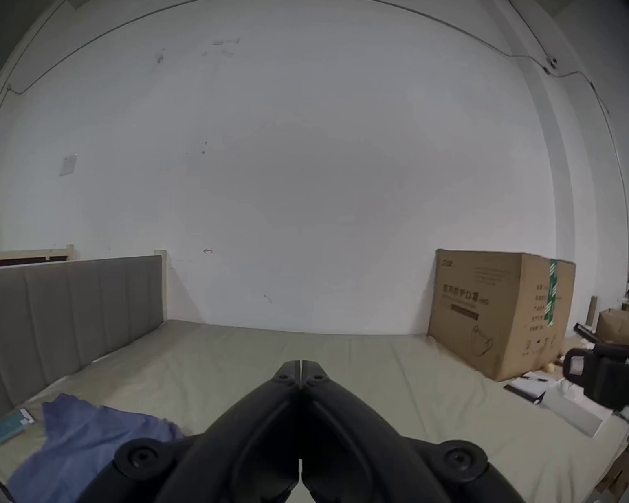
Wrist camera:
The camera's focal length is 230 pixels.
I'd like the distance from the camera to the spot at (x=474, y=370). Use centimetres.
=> It's about 71.7 cm away.
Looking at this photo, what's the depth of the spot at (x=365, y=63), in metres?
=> It's 1.167 m away.
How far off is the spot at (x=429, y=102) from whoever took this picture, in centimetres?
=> Its depth is about 119.8 cm.
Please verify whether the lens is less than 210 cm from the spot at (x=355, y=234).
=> Yes.
